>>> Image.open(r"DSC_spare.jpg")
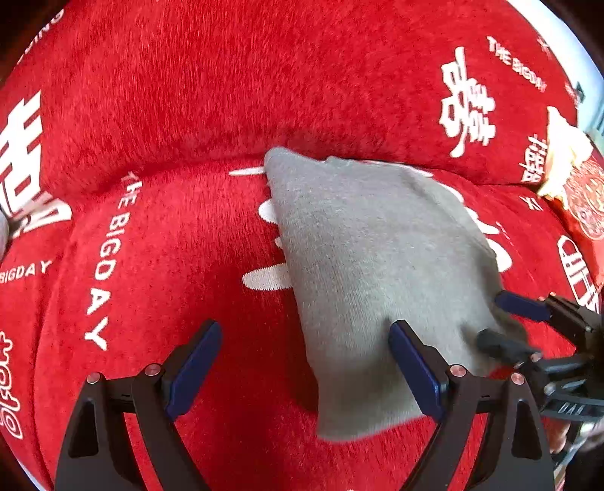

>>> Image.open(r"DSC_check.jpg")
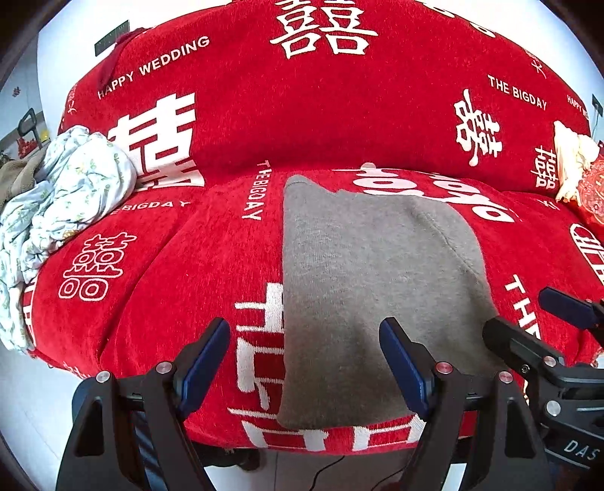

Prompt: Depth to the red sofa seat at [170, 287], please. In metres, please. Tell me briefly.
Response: Somewhere near 0.265 m.

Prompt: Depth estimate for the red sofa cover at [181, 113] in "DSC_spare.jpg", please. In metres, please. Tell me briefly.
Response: I'd say 0.201 m.

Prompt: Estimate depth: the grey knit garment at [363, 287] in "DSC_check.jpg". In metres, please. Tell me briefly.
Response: Estimated at 0.186 m.

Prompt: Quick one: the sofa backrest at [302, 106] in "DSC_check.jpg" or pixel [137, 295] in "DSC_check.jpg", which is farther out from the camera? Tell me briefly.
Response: I'd go with the sofa backrest at [302, 106] in "DSC_check.jpg".

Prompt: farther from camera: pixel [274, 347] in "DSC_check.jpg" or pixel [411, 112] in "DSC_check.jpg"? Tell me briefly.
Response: Probably pixel [411, 112] in "DSC_check.jpg".

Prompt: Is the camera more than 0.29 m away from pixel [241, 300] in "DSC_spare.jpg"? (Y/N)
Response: N

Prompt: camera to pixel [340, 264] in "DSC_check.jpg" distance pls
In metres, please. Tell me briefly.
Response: I'd say 0.201 m.

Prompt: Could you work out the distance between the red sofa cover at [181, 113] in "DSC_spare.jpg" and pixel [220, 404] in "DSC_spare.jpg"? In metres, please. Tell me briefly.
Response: About 0.288 m.

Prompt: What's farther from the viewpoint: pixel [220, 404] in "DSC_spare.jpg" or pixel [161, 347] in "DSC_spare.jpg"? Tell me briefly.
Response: The more distant is pixel [161, 347] in "DSC_spare.jpg".

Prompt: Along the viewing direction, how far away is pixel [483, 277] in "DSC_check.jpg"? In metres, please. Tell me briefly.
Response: Pixel [483, 277] in "DSC_check.jpg" sits about 0.175 m away.

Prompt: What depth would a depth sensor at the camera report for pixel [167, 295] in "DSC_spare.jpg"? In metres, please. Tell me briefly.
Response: 0.186 m or so.

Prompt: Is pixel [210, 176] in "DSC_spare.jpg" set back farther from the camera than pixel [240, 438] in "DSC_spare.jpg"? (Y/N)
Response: Y

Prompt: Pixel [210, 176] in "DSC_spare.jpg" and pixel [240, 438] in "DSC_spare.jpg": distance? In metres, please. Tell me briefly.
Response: Around 0.306 m, point to point.

